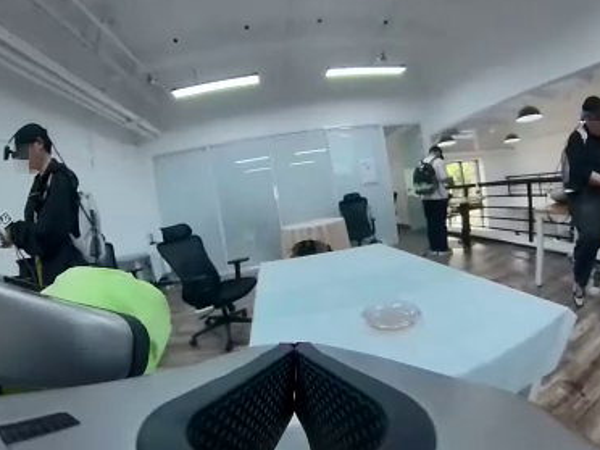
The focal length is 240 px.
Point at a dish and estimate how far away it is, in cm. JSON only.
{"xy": [392, 315], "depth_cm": 61.1}
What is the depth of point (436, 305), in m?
0.634
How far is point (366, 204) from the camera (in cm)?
402.9
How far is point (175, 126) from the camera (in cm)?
379.4
